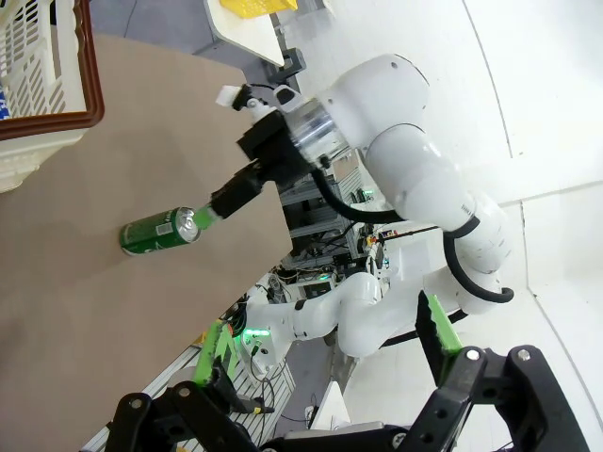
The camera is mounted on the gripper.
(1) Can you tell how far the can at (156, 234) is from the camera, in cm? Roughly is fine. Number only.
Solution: 45
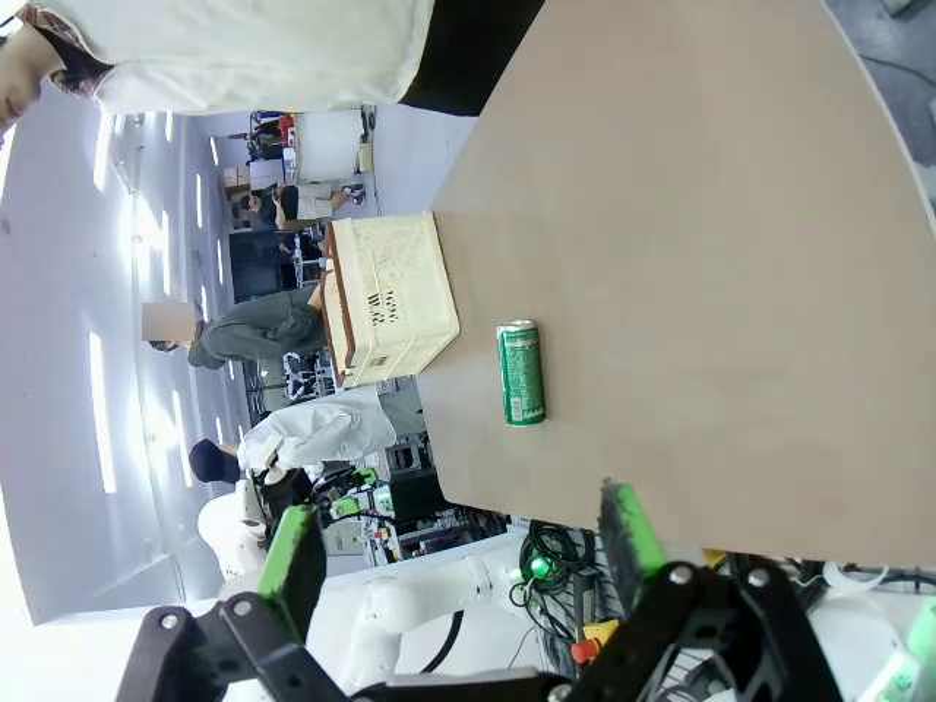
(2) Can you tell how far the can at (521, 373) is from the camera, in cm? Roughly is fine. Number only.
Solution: 67
